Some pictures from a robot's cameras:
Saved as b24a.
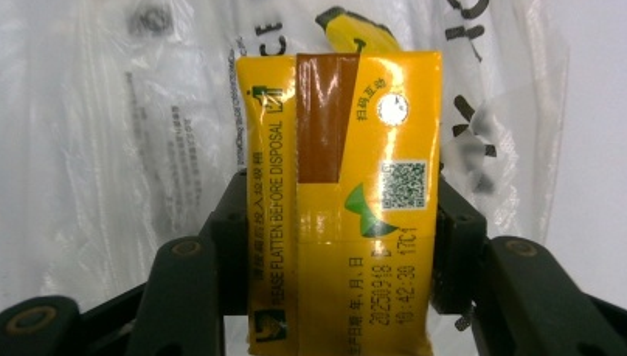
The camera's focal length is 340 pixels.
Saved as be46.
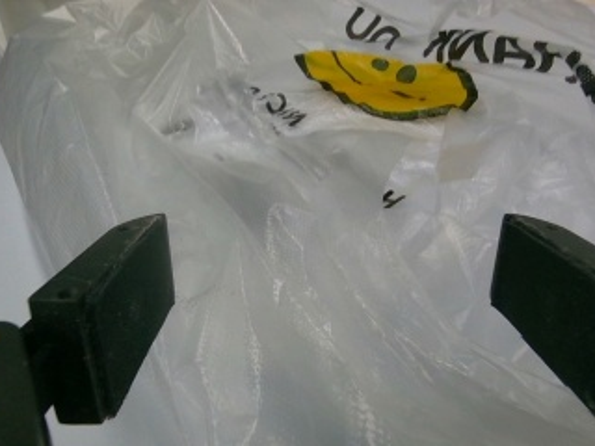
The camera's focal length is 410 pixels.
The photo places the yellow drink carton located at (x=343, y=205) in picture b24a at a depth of 6.9 cm.
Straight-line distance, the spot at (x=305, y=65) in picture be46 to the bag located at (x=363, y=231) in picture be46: 13.9 cm.
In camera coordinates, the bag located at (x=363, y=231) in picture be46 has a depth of 16.8 cm.
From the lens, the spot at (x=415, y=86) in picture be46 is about 22.8 cm away.
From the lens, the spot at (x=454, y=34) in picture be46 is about 22.1 cm away.
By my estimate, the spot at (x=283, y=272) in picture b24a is 7.3 cm from the camera.
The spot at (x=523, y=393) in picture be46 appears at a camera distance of 11.3 cm.
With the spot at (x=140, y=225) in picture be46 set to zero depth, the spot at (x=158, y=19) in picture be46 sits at 17.3 cm.
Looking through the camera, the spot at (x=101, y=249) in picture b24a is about 17.2 cm away.
